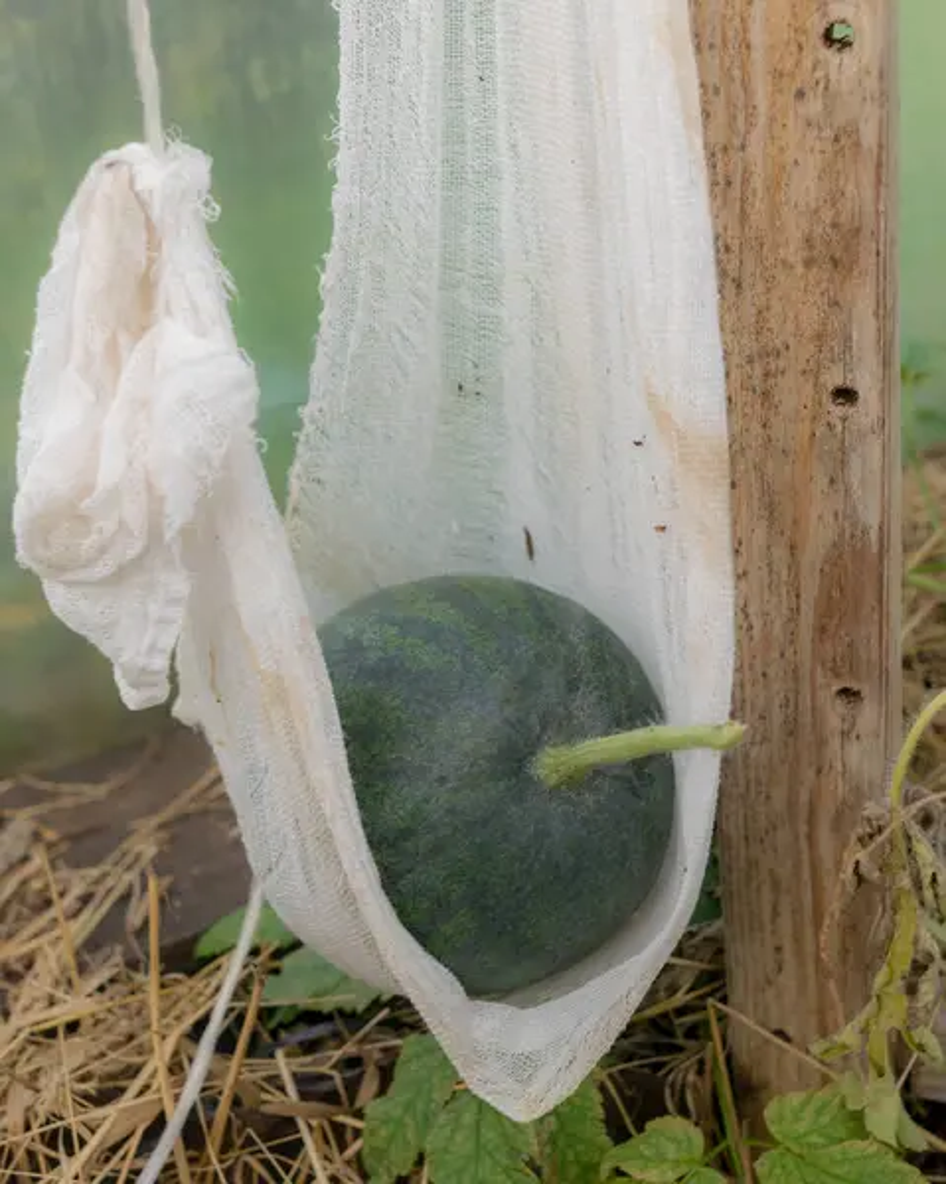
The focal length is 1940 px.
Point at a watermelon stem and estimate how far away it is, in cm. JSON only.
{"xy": [629, 748], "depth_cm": 78.8}
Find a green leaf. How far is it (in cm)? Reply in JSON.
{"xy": [407, 1110], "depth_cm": 95.1}
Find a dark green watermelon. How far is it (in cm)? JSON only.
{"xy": [478, 774], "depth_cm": 82.6}
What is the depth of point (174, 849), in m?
1.269
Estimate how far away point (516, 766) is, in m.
0.833
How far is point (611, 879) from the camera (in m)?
0.846
